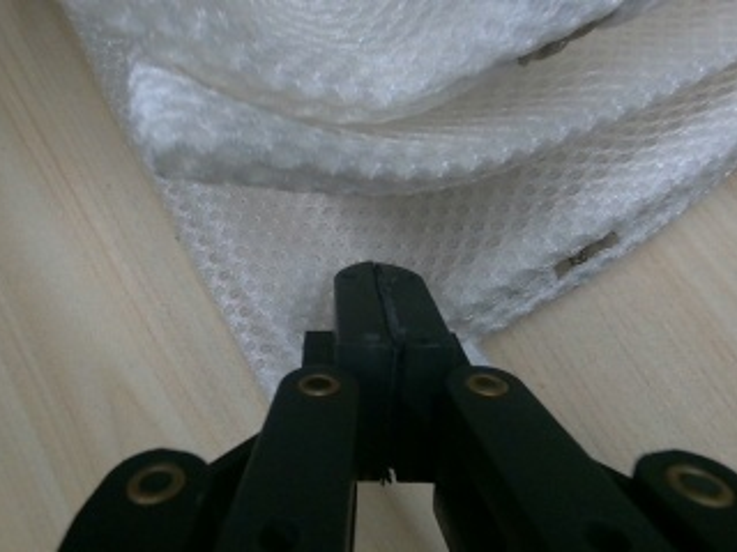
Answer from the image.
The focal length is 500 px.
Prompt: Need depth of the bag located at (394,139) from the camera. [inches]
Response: 4.0 inches

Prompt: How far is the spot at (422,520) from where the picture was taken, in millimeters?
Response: 110 millimeters

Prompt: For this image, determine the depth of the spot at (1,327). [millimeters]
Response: 119 millimeters

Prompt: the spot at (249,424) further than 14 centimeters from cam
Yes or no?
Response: No

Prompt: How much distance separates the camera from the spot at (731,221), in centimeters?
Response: 11.9 centimeters

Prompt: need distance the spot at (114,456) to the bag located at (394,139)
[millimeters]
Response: 97 millimeters

